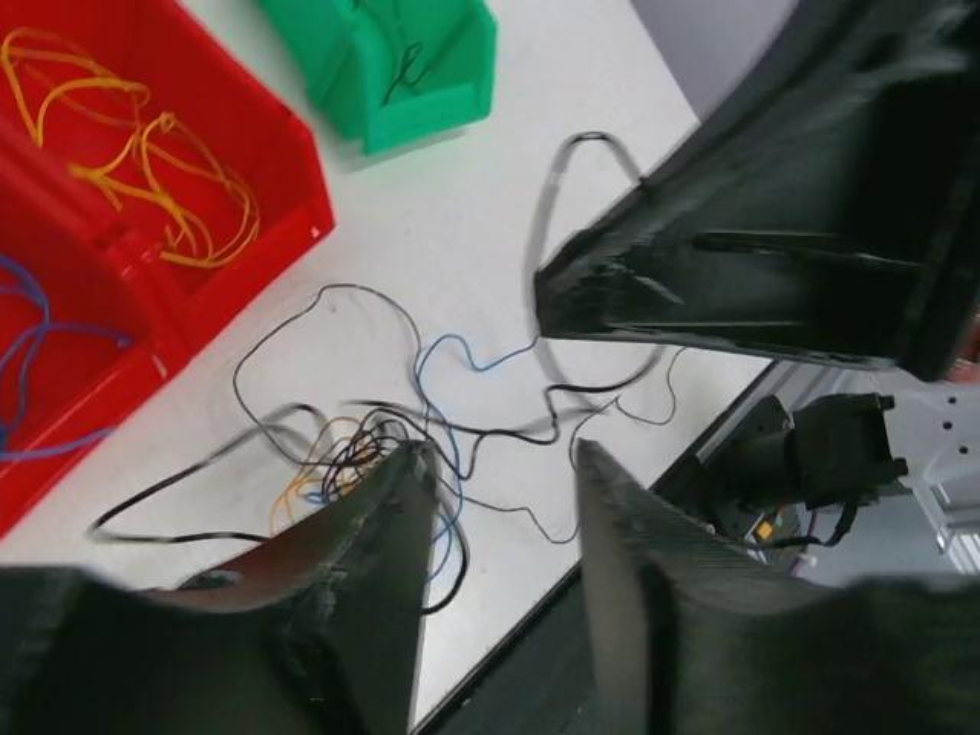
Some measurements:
In the picture, would the smaller green plastic bin seen at <395, 57> be moved right or left to get to the red two-part bin seen at <84, 241>? left
With respect to the camera, is the red two-part bin seen at <84, 241> moved farther or closer when it's brought to the smaller green plastic bin seen at <395, 57>? farther
On the screen, to get to the smaller green plastic bin seen at <395, 57>, which vertical direction does the red two-part bin seen at <84, 241> need to take? up
